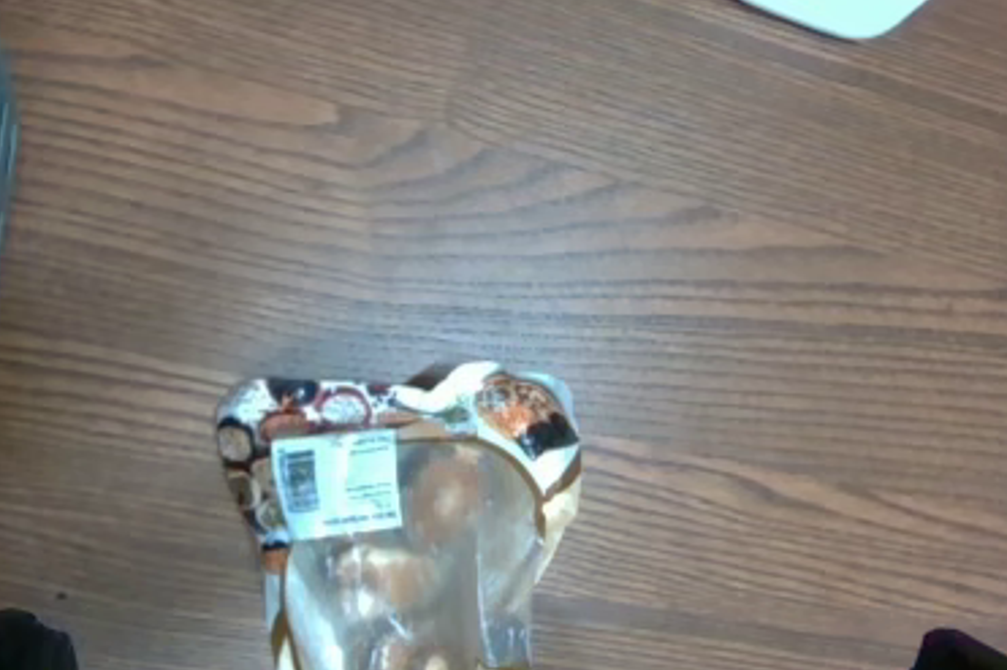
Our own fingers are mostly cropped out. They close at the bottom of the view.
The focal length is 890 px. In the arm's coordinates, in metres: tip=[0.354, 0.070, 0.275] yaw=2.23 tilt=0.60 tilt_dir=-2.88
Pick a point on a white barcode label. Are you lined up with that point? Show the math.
White barcode label: pixel (335, 470)
Spot straight below the gripper: (307, 500)
Gap right in the picture ~ 0.011 m
Gap up in the picture ~ 0.012 m
Picture right, in the arm's axes = (cos(yaw), sin(yaw)) = (cos(2.23), sin(2.23)) = (-0.612, 0.790)
Picture up, in the arm's axes = (-sin(yaw), cos(yaw)) = (-0.790, -0.612)
Move = gap right * picture right + gap up * picture up = 0.011 * (-0.612, 0.790) + 0.012 * (-0.790, -0.612) = (-0.016, 0.001) m
Goal = tip + move = (0.354, 0.070) + (-0.016, 0.001) = (0.338, 0.071) m
Length of the move = sqrt((-0.016)**2 + 0.001**2) = 0.016 m
Lined up (within 0.02 m)? 0.016 < 0.02, so yes
